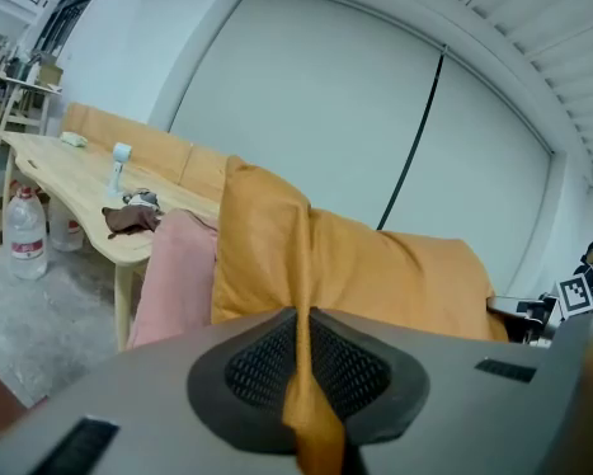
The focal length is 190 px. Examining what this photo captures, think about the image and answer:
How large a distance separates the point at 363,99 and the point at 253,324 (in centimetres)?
147.8

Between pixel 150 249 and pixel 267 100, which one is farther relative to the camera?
pixel 267 100

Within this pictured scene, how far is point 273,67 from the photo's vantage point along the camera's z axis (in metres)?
1.048

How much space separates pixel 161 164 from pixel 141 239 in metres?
0.871

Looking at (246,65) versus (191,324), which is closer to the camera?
(191,324)

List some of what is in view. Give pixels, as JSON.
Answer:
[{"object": "big clear jug", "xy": [26, 234]}, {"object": "wooden table", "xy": [61, 160]}]

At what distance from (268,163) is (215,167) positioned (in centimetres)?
36.1

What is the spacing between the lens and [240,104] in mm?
1126

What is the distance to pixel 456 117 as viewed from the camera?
40.78 inches

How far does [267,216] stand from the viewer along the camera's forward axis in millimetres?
123

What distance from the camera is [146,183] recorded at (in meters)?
0.797

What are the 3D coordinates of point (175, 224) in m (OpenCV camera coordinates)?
(-0.216, -0.020, 0.311)

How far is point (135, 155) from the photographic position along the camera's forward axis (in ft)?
3.175

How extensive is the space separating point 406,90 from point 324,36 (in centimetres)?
74.7

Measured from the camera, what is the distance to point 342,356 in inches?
3.32

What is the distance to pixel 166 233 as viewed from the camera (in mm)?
292

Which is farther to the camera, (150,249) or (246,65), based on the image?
(246,65)

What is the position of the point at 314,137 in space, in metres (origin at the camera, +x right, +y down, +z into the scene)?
(0.118, -0.663, 1.164)
